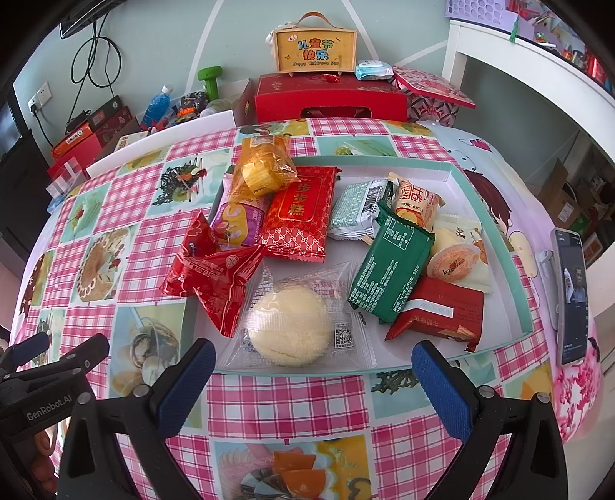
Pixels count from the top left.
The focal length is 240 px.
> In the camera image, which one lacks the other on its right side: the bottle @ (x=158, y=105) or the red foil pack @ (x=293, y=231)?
the red foil pack
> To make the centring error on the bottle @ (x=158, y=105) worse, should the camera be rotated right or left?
right
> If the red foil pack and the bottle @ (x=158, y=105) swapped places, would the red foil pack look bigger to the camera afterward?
no
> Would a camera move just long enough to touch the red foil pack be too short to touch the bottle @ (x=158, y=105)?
yes
